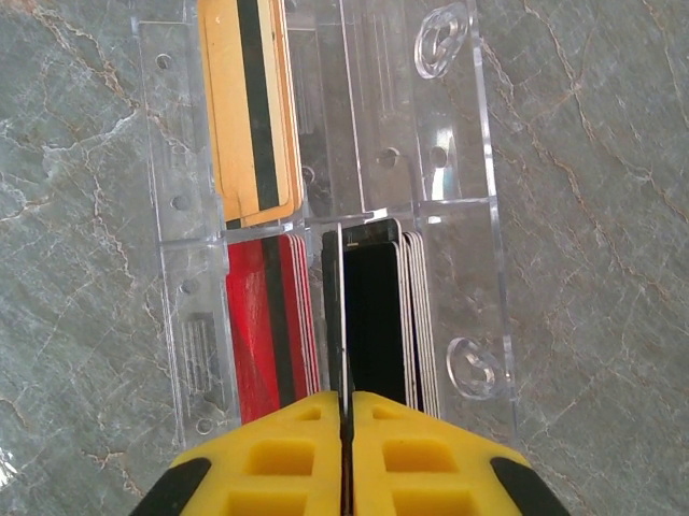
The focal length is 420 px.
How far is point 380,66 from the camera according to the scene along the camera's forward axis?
20.7 cm

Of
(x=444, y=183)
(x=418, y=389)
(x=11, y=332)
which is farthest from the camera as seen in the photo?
(x=444, y=183)

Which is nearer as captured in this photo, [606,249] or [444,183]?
[444,183]

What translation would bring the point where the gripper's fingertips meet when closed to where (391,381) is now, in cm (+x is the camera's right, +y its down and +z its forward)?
(1.1, -0.2, 1.6)

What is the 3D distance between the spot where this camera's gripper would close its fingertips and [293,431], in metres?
0.024

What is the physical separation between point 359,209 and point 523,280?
9.7cm

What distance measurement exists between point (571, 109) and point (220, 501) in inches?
9.95

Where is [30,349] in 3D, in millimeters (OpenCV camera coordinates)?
(-130, 39, 170)

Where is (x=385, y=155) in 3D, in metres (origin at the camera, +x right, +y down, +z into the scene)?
(0.018, -0.049, 0.207)

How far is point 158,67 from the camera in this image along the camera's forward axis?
182mm

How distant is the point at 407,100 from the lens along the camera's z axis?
210mm

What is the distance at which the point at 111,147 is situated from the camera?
0.583ft

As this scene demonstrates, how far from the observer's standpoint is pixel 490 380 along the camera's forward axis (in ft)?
0.717

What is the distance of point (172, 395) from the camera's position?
7.14 inches

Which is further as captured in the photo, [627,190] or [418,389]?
[627,190]

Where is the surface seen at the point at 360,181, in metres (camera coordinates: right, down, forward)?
(0.005, -0.035, 0.204)

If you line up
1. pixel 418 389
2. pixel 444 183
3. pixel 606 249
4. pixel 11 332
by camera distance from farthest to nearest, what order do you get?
pixel 606 249 > pixel 444 183 > pixel 11 332 > pixel 418 389

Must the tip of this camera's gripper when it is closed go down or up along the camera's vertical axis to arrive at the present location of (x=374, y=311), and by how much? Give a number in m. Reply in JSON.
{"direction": "up", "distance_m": 0.020}

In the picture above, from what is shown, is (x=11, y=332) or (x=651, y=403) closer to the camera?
(x=11, y=332)

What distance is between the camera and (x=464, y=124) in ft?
0.711

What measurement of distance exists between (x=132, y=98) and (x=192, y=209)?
53 mm

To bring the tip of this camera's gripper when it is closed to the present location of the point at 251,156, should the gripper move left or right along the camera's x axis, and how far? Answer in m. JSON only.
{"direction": "left", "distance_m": 0.030}

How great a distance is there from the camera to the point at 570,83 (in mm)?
232

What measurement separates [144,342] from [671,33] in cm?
33.4

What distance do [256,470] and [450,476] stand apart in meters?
0.031

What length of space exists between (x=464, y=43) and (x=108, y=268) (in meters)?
0.203

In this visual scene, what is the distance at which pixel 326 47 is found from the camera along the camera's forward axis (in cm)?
20.0
